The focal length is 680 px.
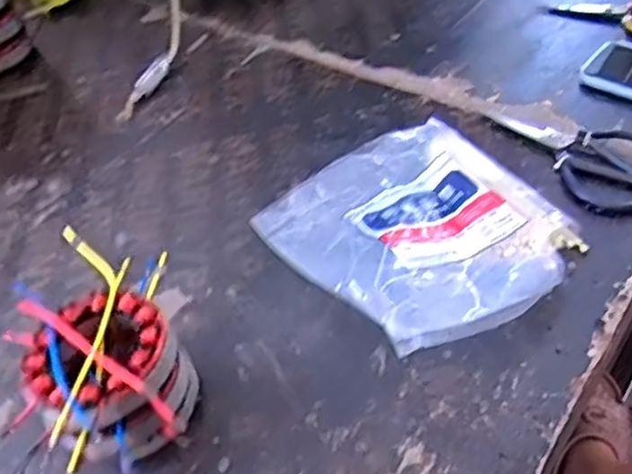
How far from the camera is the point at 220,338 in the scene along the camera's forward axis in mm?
550

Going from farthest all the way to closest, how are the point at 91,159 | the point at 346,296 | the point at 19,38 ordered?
the point at 19,38, the point at 91,159, the point at 346,296

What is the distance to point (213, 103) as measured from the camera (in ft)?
2.537

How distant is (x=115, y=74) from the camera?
2.809ft

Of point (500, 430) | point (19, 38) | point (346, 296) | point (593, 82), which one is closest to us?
point (500, 430)

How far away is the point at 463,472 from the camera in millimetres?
428

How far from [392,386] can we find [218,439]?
0.125 meters

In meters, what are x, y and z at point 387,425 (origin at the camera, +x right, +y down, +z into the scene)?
(0.050, 0.130, 0.465)

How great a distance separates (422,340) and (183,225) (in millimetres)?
292

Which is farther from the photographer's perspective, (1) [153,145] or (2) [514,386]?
(1) [153,145]

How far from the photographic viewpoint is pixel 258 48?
824 millimetres

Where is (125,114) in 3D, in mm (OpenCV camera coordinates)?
(-201, -133, 779)

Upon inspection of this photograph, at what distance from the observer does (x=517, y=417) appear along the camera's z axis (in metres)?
0.444

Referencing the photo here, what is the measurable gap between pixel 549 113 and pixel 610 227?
0.164 m

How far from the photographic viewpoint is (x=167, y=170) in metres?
0.712

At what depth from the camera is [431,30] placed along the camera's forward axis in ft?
2.695

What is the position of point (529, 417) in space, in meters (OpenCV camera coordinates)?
(0.144, 0.123, 0.441)

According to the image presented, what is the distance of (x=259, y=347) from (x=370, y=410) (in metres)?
0.108

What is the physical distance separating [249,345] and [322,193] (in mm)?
162

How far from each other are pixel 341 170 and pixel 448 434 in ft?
0.915

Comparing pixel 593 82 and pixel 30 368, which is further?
pixel 593 82

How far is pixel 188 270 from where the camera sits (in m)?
0.603
